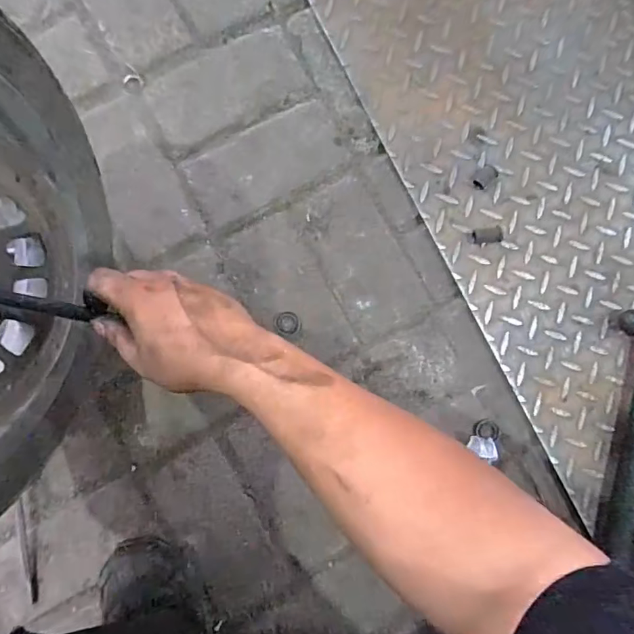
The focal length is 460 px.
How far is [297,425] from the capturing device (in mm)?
297

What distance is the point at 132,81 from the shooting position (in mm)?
573

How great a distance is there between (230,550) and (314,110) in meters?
0.563

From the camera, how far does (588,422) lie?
0.586 metres

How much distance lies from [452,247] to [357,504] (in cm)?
39.2

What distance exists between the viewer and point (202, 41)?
0.582 meters

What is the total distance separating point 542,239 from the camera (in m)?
0.588

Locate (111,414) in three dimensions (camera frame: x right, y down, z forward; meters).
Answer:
(-0.255, 0.121, 0.569)

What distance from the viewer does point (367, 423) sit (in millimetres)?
294

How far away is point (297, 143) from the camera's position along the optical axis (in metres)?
0.594

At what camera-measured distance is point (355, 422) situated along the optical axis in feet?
0.962

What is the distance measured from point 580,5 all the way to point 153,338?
26.79 inches

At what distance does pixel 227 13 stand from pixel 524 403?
62.5 centimetres

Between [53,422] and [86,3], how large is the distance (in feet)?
1.660

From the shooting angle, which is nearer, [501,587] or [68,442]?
[501,587]

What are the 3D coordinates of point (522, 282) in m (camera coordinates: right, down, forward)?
(0.263, -0.045, 0.588)

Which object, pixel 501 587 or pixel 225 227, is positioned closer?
pixel 501 587

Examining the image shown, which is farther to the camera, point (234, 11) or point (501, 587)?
point (234, 11)

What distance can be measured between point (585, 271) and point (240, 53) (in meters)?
0.523

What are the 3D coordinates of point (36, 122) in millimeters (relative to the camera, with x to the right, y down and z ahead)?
(-244, -169, 398)

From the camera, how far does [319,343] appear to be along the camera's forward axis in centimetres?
58.2
